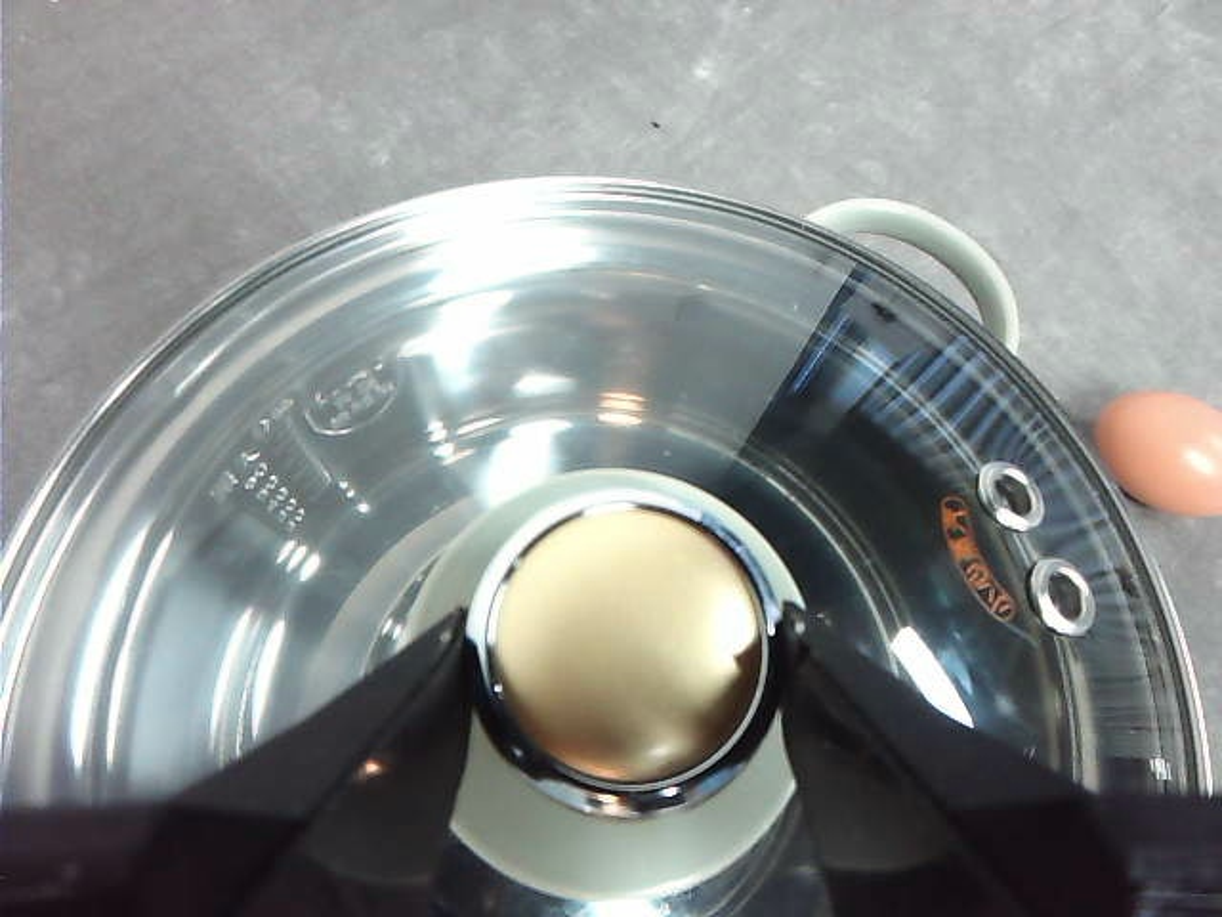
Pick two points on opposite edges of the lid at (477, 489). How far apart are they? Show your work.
Physical span ≈ 22.5 cm
Edge pixels: (39, 495), (1104, 482)
Apparent span = √((1104 - 39)² + (495 - 482)²) = 1065 px
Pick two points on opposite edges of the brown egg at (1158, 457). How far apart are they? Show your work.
Physical span ≈ 4.4 cm
Edge pixels: (1158, 392), (1158, 507)
Apparent span = 507 - 392 = 115 px
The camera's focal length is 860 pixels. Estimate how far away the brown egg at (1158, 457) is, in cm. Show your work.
Distance = focal length · physical span / apparent span = 860 · 4.4 / 115 = 32.9 cm
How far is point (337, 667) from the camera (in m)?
0.236
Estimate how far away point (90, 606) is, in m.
0.180
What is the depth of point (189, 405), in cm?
19.3
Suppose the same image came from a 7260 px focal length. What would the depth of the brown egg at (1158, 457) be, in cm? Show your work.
Distance = focal length · physical span / apparent span = 7260 · 4.4 / 115 = 277.8 cm
